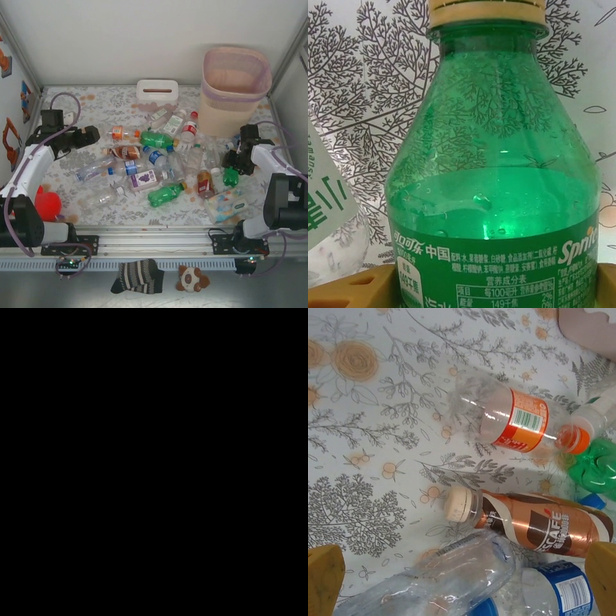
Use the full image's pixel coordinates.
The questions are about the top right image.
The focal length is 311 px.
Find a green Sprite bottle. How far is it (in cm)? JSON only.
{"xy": [495, 192], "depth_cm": 6.6}
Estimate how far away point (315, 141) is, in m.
0.116
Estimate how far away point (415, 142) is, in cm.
7.5
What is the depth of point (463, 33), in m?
0.075
